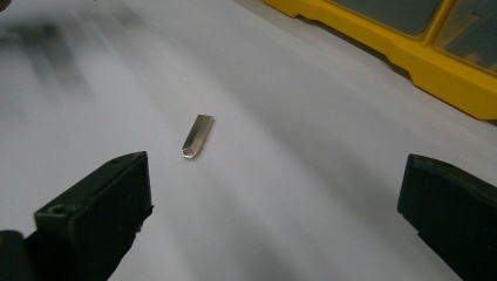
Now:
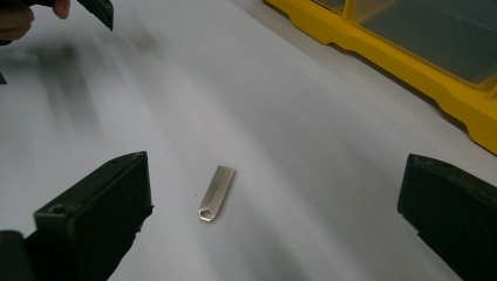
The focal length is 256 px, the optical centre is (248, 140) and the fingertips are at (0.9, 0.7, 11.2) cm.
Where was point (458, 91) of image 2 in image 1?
[402, 44]
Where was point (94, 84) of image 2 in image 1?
[80, 55]
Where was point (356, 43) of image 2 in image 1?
[319, 12]
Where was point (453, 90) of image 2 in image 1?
[397, 43]
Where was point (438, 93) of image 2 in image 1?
[386, 47]
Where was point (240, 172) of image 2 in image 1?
[219, 119]
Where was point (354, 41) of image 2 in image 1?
[317, 10]
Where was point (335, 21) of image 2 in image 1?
out of view
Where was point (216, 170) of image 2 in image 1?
[196, 118]
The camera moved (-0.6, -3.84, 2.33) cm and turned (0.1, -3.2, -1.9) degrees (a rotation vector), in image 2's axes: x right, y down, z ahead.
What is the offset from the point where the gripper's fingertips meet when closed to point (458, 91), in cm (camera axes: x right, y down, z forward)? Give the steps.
In image 1: (402, 44)
Lens distortion: small
With the camera's turn undone = (402, 44) rotated by (-0.1, 3.2, 1.9) degrees = (425, 47)
Disparity in y = 47 - 91 = -44 px
Pixels from centre = 47 - 140 = -93 px
Depth = (focal length · move down - pixels from centre · move ahead) / disparity = (256 · (-3.84) - (-93) · 2.33) / (-44) = (-983.04 - (-216.69)) / (-44) = -766.35 / (-44) = 17.4 cm
Right of the camera ≈ 14.5 cm
Down from the camera ≈ -3.3 cm
From the fingertips = (right, down, depth) - fingertips = (14.5, -3.3, 17.4) - (0.9, 0.7, 11.2) = (13.6, -4.0, 6.2) cm
Between the fingers? no
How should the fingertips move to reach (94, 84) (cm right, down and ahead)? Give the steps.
In image 1: (80, 55)
Lens distortion: small
With the camera's turn undone = (80, 55) rotated by (-0.1, 3.2, 1.9) degrees = (103, 53)
Disparity in y = 53 - 84 = -31 px
Pixels from centre = 53 - 140 = -87 px
Depth = (focal length · move down - pixels from centre · move ahead) / disparity = (256 · (-3.84) - (-87) · 2.33) / (-31) = (-983.04 - (-202.71)) / (-31) = -780.33 / (-31) = 25.2 cm
Right of the camera = (x - centre x) · depth / focal length = (94 - 248) · 25.2 / 256 = -15.2 cm
Down from the camera = (y - centre y) · depth / focal length = (84 - 140) · 25.2 / 256 = -5.5 cm
From the fingertips = (right, down, depth) - fingertips = (-15.2, -5.5, 25.2) - (0.9, 0.7, 11.2) = (-16.1, -6.2, 14.0) cm
Between the fingers? no
